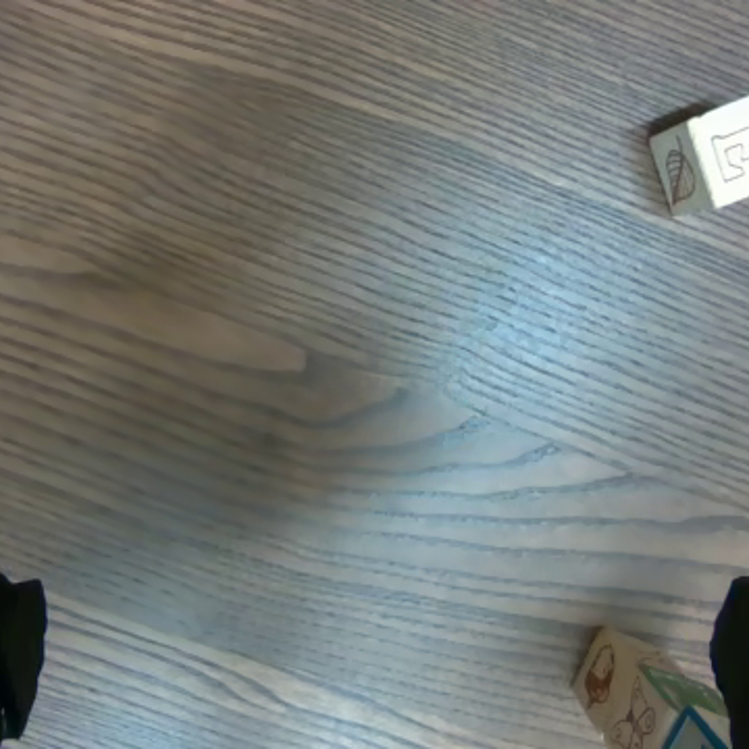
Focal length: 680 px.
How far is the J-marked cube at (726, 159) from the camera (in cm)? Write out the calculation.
True span: about 3.0 cm
Opposite edges: (709, 113), (741, 199)
Apparent span = sqrt((741 - 709)^2 + (199 - 113)^2) = 92 px
Distance from the camera = focal length * true span / apparent span = 680 * 3.0 / 92 = 22.2 cm
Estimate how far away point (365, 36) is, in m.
0.239
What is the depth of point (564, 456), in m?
0.260
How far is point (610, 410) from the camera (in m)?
0.258
